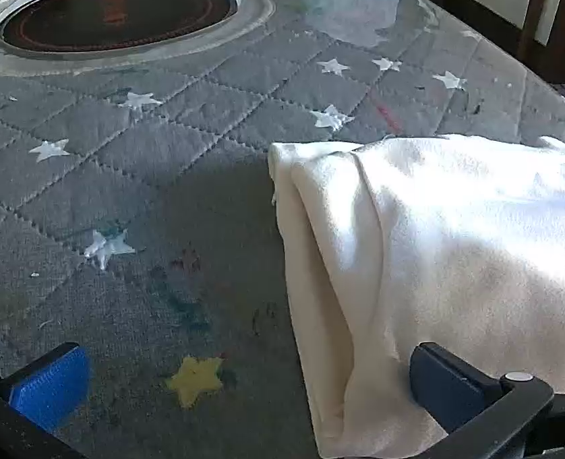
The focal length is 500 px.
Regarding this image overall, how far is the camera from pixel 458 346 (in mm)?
159

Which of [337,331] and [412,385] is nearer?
[412,385]

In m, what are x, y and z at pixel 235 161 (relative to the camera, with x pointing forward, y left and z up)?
(0.264, 0.025, 0.036)

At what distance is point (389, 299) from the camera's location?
0.168 meters

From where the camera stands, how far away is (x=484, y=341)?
162 millimetres

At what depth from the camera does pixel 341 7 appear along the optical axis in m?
0.460

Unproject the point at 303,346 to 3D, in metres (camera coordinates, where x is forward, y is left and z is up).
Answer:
(0.178, -0.008, -0.042)

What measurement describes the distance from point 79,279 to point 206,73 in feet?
0.632

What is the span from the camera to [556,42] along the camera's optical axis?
74.30 inches

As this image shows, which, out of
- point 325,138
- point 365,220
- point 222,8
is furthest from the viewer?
point 222,8

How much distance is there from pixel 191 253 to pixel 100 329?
52 millimetres

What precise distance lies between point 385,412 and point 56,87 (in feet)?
0.983

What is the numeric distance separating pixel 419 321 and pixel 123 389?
0.105 meters

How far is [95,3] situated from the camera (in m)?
0.454

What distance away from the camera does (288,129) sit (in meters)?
0.290

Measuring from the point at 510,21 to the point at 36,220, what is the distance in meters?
2.469

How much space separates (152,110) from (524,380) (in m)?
0.264

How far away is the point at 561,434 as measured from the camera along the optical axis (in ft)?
0.276

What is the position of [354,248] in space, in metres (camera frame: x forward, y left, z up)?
(0.190, -0.028, -0.007)

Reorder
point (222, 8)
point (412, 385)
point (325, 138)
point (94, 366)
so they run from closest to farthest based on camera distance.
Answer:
point (412, 385) → point (94, 366) → point (325, 138) → point (222, 8)

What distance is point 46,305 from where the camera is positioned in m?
0.187

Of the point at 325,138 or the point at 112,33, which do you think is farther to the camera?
the point at 112,33

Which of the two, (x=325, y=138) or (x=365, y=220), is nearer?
(x=365, y=220)
